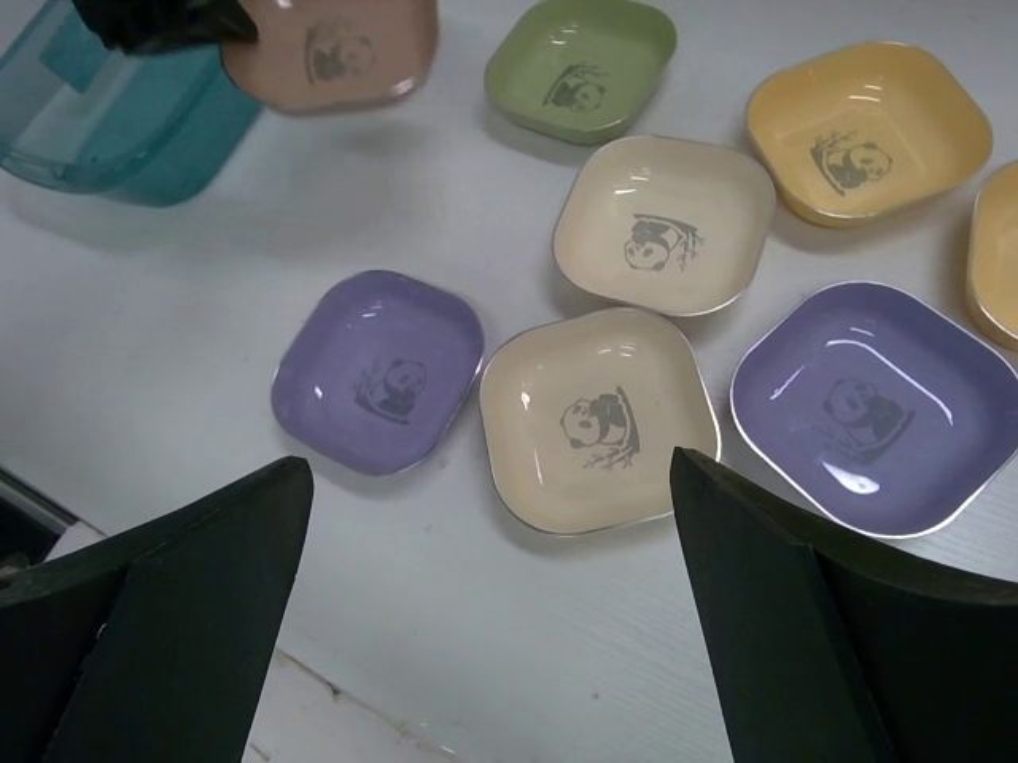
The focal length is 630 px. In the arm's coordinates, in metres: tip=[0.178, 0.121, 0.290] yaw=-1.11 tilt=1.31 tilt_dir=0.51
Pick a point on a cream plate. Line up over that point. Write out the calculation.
Cream plate: pixel (592, 398)
Where the gripper would land: (590, 594)
Offset right in the image: about 0.010 m
Offset up in the image: about 0.130 m
Image right, in the arm's axes = (cos(yaw), sin(yaw)) = (cos(-1.11), sin(-1.11)) = (0.445, -0.896)
Image up, in the arm's axes = (-sin(yaw), cos(yaw)) = (0.896, 0.445)
Move = offset right * image right + offset up * image up = 0.010 * (0.445, -0.896) + 0.130 * (0.896, 0.445) = (0.121, 0.049) m
Target = tip + move = (0.178, 0.121) + (0.121, 0.049) = (0.299, 0.170) m
Distance to move = sqrt(0.121^2 + 0.049^2) = 0.131 m
Lined up before the move (within 0.02 m)? 0.131 >= 0.02, so no
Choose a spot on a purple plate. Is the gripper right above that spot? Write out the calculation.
Purple plate: pixel (878, 406)
Where the gripper would land: (590, 594)
Offset right in the image: about 0.192 m
Offset up in the image: about 0.107 m
Image right, in the arm's axes = (cos(yaw), sin(yaw)) = (cos(-1.11), sin(-1.11)) = (0.445, -0.896)
Image up, in the arm's axes = (-sin(yaw), cos(yaw)) = (0.896, 0.445)
Move = offset right * image right + offset up * image up = 0.192 * (0.445, -0.896) + 0.107 * (0.896, 0.445) = (0.181, -0.124) m
Target = tip + move = (0.178, 0.121) + (0.181, -0.124) = (0.359, -0.003) m
Distance to move = sqrt(0.181^2 + (-0.124)^2) = 0.219 m
Lined up (within 0.02 m)? 0.219 >= 0.02, so no
